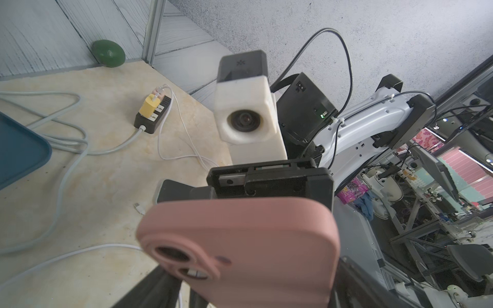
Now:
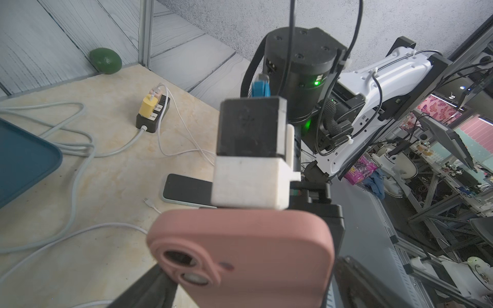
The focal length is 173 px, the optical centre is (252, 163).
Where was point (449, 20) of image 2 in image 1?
[445, 60]
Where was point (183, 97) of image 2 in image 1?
[185, 99]
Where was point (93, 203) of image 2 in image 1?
[80, 205]
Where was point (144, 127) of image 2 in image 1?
[143, 127]
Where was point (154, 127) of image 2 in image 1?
[153, 128]
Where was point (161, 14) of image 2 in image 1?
[171, 15]
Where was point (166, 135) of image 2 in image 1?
[164, 138]
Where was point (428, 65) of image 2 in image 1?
moved
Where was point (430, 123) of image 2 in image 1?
[421, 153]
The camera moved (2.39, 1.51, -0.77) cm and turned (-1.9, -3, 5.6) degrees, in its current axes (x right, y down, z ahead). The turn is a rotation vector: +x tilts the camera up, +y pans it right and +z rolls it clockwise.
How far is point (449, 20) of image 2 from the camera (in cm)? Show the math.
Same point in image 1: (445, 60)
Lens distortion: small, but non-square pixels can throw off triangulation
Depth ≈ 52.8 cm
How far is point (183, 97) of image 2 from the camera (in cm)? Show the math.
Same point in image 1: (185, 99)
Lens distortion: small
With the camera's turn undone = (185, 99) rotated by (1.9, 3, -5.6) degrees = (188, 100)
Disparity in x = 188 - 183 = 5 px, too small to triangulate
Depth ≈ 65.0 cm
